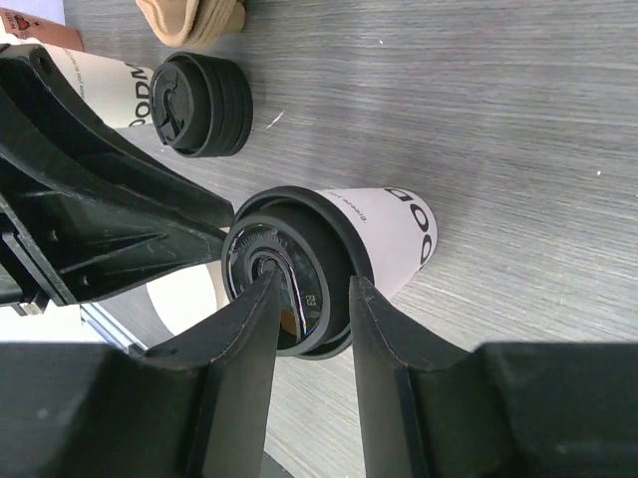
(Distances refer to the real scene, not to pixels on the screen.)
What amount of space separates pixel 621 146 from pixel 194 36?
28.2 centimetres

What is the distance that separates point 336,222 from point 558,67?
145mm

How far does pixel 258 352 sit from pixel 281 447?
396mm

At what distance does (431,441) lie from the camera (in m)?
0.050

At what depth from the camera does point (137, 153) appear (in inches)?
7.84

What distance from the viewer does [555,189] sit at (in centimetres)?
21.3

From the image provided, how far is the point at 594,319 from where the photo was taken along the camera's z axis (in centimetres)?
21.5

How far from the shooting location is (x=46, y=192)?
159 mm

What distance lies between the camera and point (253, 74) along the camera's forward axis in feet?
1.106

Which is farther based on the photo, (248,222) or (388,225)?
(388,225)

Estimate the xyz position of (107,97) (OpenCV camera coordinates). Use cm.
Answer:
(-21.1, -14.0, 38.1)

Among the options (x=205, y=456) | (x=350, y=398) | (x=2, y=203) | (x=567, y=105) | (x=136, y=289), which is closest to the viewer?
(x=205, y=456)

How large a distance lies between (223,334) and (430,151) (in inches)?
8.11

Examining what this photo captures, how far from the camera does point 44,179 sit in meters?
0.147

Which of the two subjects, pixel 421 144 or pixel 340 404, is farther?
pixel 340 404

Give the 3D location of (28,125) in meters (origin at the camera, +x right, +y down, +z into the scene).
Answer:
(-0.112, -0.043, 0.148)

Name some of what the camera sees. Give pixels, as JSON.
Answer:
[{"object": "lid", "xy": [284, 270]}]

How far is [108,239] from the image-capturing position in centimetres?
18.4
